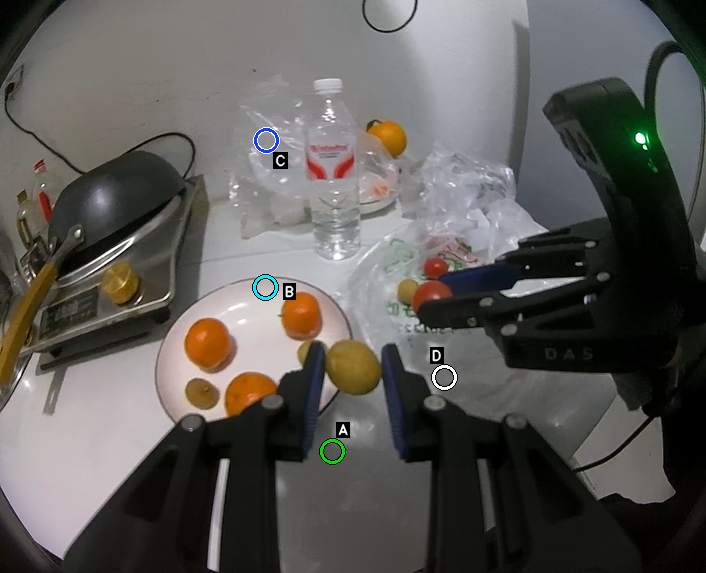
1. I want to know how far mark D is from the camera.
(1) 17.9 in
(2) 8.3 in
2
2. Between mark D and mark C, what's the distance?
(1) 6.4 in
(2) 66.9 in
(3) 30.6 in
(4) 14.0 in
4
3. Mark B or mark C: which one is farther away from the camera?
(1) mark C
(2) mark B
1
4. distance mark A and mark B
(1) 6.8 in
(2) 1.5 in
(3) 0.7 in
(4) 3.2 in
1
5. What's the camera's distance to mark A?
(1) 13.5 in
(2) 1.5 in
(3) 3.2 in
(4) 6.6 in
4
